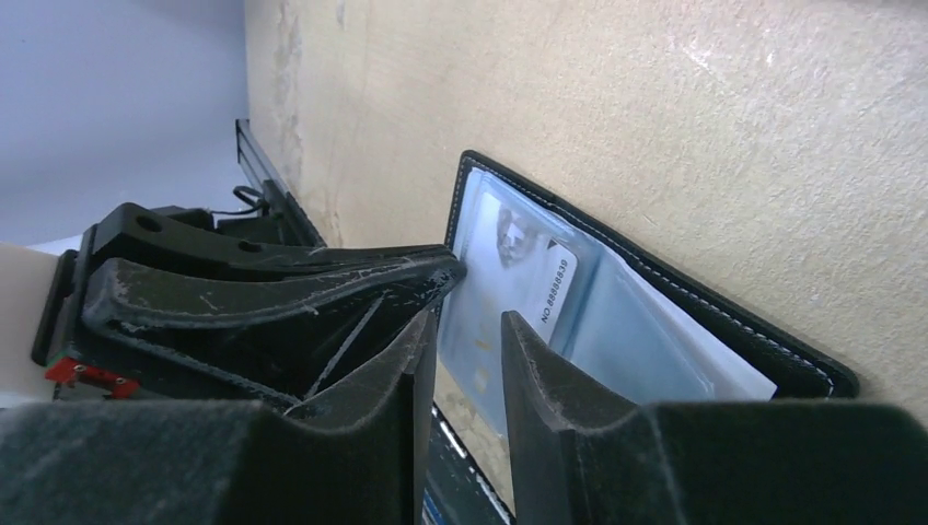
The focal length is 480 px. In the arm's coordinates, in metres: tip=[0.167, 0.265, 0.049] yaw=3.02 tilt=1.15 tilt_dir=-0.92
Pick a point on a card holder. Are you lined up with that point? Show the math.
Card holder: pixel (668, 343)
Going straight down, the gripper lands at: (545, 304)
Offset right in the picture ≈ 0.047 m
Offset up in the picture ≈ -0.001 m
Picture right, in the arm's axes = (cos(yaw), sin(yaw)) = (cos(3.02), sin(3.02)) = (-0.993, 0.121)
Picture up, in the arm's axes = (-sin(yaw), cos(yaw)) = (-0.121, -0.993)
Move = offset right · picture right + offset up · picture up = 0.047 · (-0.993, 0.121) + (-0.001) · (-0.121, -0.993) = (-0.047, 0.007) m
Goal = tip + move = (0.167, 0.265) + (-0.047, 0.007) = (0.120, 0.272) m
Distance to move = √((-0.047)² + 0.007²) = 0.048 m
Lined up (within 0.02 m)? 0.048 ≥ 0.02, so no
